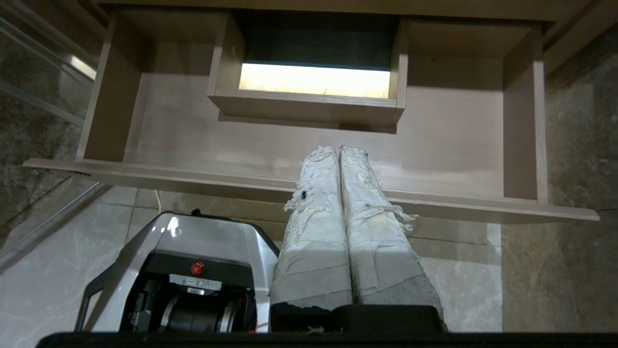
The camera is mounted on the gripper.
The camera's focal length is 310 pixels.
Query: Distance of the spot at 480,190 from the lens?
Result: Roughly 26.6 inches from the viewpoint.
Query: Distance of the spot at 118,107 from the lens?
Result: Roughly 28.3 inches from the viewpoint.
Query: Distance of the spot at 71,98 from the lens?
Result: Roughly 29.2 inches from the viewpoint.
Query: Distance of the spot at 208,175 from the lens?
Result: Roughly 22.0 inches from the viewpoint.
